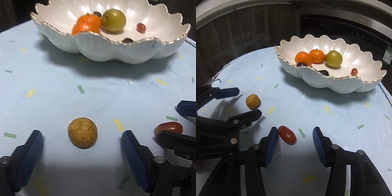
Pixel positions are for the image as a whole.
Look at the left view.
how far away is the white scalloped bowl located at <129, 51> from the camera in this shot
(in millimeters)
144 millimeters
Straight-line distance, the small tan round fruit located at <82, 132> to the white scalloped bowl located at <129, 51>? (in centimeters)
9.7 centimeters
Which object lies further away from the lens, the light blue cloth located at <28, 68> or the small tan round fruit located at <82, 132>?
The light blue cloth
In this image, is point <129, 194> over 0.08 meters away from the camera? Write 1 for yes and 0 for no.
1
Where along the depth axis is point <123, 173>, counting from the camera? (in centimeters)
11.0 centimeters
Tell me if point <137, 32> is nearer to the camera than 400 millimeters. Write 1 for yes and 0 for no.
1
